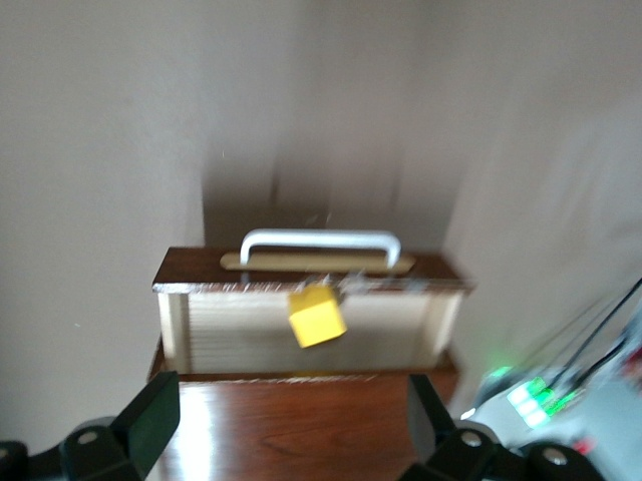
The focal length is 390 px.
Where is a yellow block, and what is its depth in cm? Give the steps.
Position in the image: (315, 315)
Opposite edges: (290, 323), (337, 306)
Size in the image = √((337 - 290)² + (323 - 306)²) = 50 px
True size ≈ 5.4 cm
Depth = focal length · true size / size in the image = 390 · 5.4 / 50 = 42.1 cm
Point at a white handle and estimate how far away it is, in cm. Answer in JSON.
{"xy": [306, 237], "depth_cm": 39.4}
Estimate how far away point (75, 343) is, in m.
0.600
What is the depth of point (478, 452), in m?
0.099
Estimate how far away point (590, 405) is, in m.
0.809
